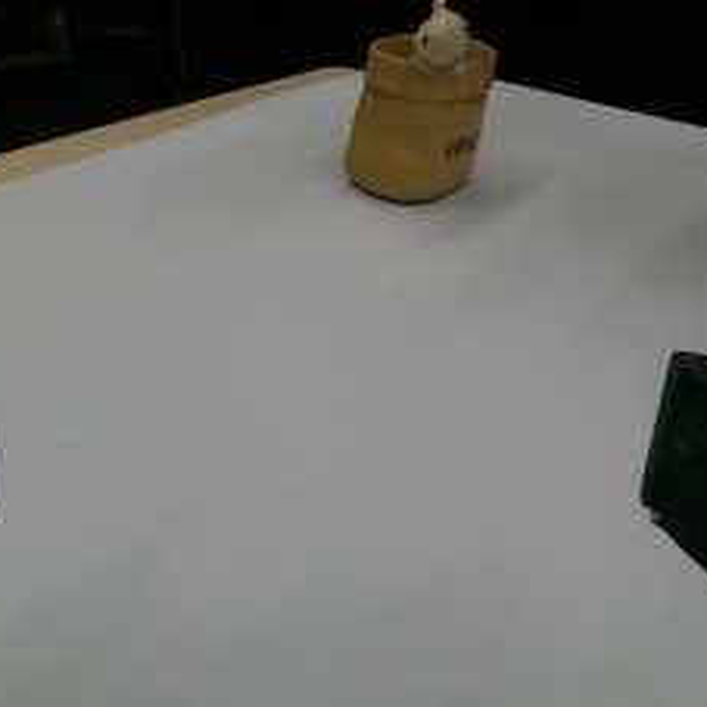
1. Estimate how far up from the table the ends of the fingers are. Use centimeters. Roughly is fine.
10 cm
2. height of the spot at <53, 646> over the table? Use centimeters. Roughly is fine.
0 cm
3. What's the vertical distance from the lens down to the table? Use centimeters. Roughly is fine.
17 cm
